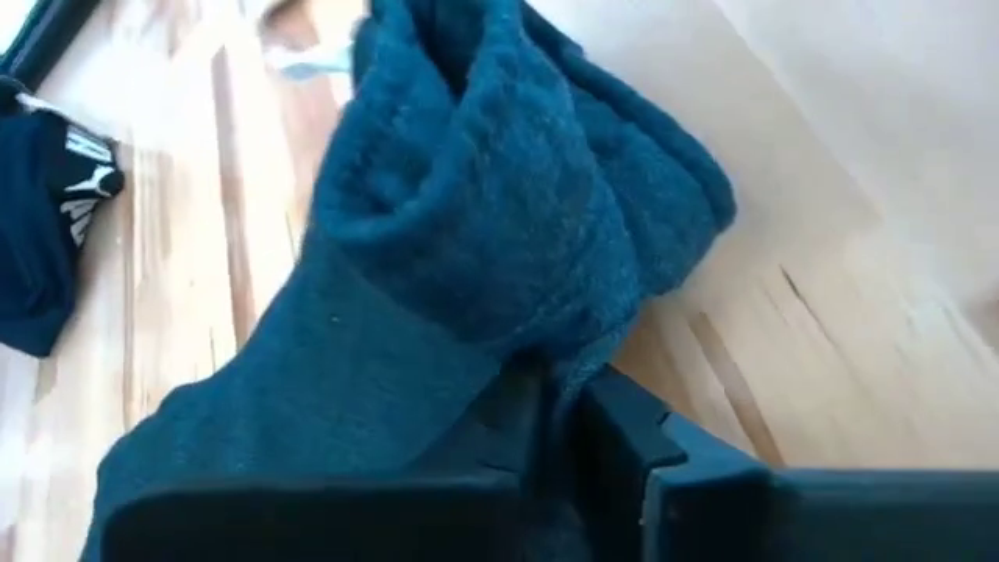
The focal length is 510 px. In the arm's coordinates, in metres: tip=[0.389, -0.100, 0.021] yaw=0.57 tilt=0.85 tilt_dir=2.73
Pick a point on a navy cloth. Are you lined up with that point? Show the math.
Navy cloth: at (47, 209)
Spot straight below the gripper: (601, 382)
Error right in the picture ≈ -0.327 m
Error up in the picture ≈ 0.116 m
Picture right, in the arm's axes = (cos(yaw), sin(yaw)) = (cos(0.57), sin(0.57)) = (0.842, 0.540)
Picture up, in the arm's axes = (-sin(yaw), cos(yaw)) = (-0.540, 0.842)
Move = error right * picture right + error up * picture up = -0.327 * (0.842, 0.540) + 0.116 * (-0.540, 0.842) = (-0.338, -0.079) m
Target = tip + move = (0.389, -0.100) + (-0.338, -0.079) = (0.051, -0.179) m
Length of the move = sqrt((-0.338)^2 + (-0.079)^2) = 0.347 m
Lined up (within 0.02 m)? 0.347 >= 0.02, so no
